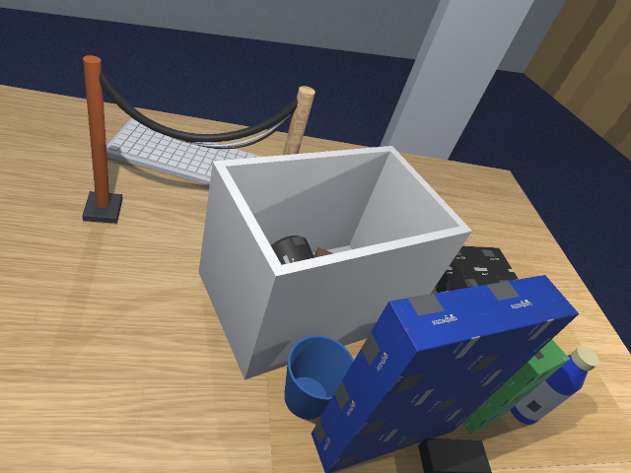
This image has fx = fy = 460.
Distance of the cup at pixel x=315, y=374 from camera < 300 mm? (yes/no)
No.

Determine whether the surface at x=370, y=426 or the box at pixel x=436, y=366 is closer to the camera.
The box at pixel x=436, y=366.

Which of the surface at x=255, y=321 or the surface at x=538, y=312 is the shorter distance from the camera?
The surface at x=538, y=312.

